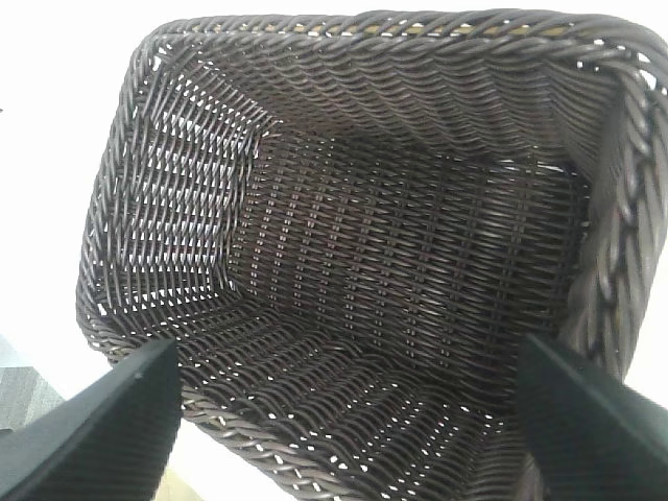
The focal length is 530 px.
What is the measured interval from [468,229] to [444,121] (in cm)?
5.9

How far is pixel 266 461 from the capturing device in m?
0.212

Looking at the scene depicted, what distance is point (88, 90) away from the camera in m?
0.485

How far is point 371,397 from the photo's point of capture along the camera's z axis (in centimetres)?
26.1

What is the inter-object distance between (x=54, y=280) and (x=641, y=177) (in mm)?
444

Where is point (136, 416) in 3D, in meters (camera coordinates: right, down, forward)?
(-0.037, 0.033, 0.100)

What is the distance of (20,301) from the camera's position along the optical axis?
0.473 meters

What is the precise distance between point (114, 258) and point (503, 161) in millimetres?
223

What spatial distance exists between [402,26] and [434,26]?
14 mm

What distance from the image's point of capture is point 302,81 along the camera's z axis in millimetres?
265

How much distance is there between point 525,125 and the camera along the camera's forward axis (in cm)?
22.8

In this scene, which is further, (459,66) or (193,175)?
(193,175)

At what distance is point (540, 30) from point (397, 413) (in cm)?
17.2

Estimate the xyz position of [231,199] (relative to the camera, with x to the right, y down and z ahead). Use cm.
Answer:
(-7.0, -2.6, 35.1)

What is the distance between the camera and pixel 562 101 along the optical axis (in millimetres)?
192

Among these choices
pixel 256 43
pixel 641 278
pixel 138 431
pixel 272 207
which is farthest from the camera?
pixel 272 207

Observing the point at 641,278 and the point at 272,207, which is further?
the point at 272,207

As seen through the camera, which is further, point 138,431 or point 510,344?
point 510,344

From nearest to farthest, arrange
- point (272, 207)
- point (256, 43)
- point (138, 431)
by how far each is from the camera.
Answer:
point (138, 431)
point (256, 43)
point (272, 207)

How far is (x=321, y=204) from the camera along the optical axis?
32.9cm

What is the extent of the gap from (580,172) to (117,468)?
0.224 m

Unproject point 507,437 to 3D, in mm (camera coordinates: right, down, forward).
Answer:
(75, 88, 239)

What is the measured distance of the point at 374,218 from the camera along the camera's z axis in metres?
0.308
